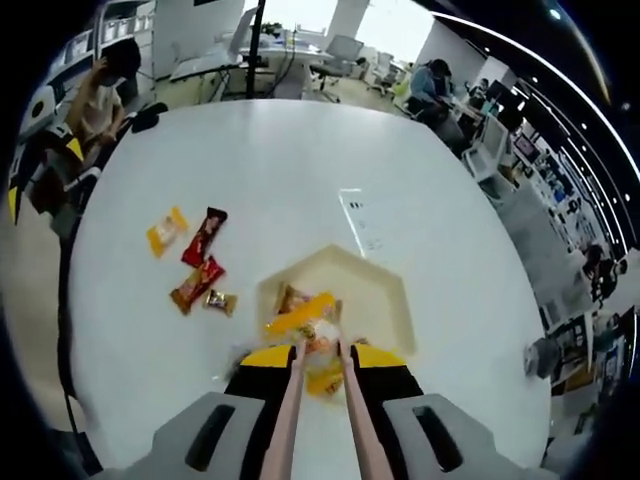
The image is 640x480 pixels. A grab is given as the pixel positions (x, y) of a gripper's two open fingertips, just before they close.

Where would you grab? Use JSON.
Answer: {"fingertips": [[158, 219], [176, 247]]}

